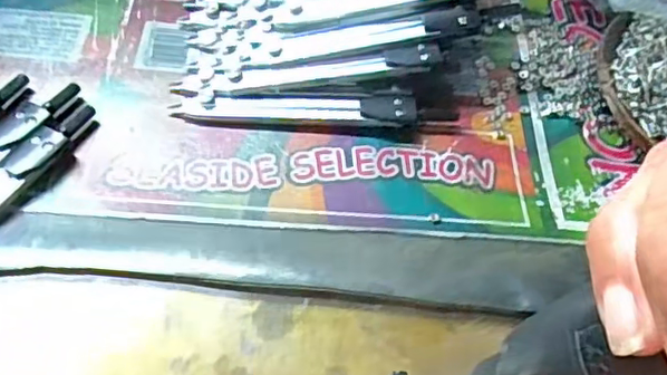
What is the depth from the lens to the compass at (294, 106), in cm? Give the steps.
Opposite edges: (169, 106), (455, 111)
Real size across the line of sight ≈ 11.7 cm
Apparent size = √((455 - 169)² + (111 - 106)²) = 286 px
Focal length ≈ 660 px
Depth = focal length · real size / apparent size = 660 · 11.7 / 286 = 27.0 cm
